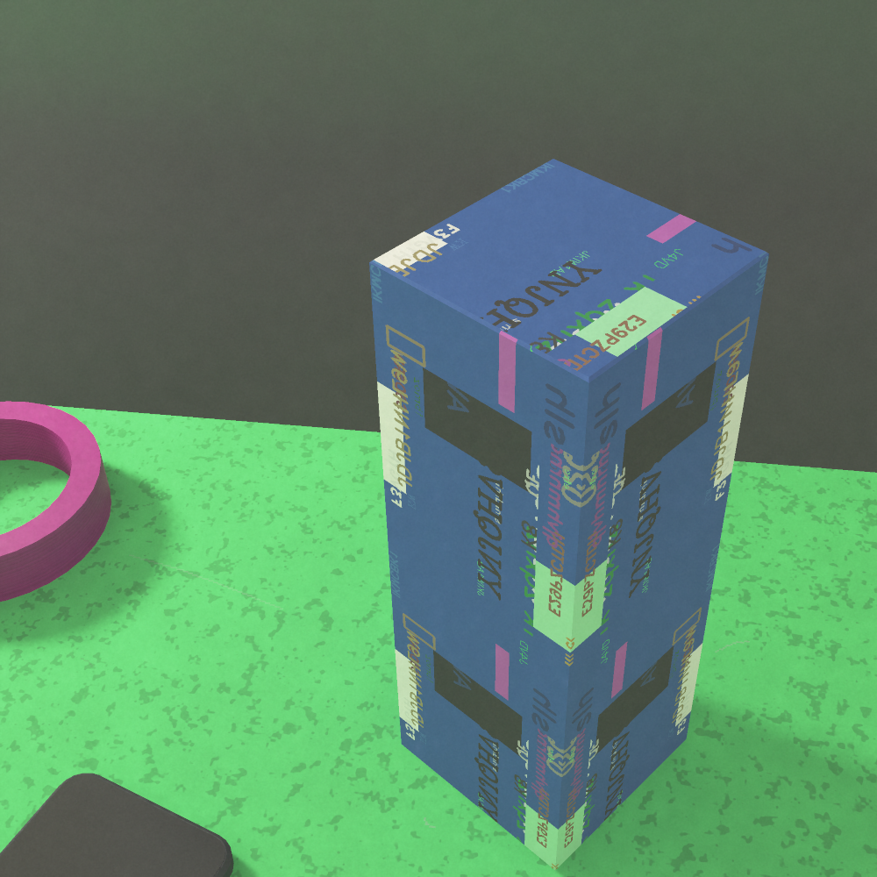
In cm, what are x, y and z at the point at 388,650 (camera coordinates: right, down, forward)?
(-1.9, 8.1, 50.0)

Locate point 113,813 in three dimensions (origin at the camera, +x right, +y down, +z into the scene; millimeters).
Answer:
(-109, 126, 439)

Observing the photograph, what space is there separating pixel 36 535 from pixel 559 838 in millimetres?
239

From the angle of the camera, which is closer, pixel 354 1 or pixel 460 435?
pixel 460 435

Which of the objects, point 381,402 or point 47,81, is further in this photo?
point 47,81

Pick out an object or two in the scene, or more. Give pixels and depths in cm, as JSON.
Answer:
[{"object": "box", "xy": [557, 487], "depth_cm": 32.2}]

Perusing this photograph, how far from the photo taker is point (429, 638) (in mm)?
411

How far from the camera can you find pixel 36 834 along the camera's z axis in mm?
434

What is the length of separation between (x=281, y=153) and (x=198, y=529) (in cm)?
29.0

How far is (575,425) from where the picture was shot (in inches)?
12.01

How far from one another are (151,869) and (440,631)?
0.125 metres

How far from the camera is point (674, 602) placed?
0.396 m

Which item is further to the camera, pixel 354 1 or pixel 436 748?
pixel 354 1

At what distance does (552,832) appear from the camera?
1.364ft

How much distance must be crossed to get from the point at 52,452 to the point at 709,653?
295 millimetres

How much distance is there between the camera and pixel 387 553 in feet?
1.768

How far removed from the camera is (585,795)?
41.6 centimetres

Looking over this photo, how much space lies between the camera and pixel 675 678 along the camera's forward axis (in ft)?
1.404
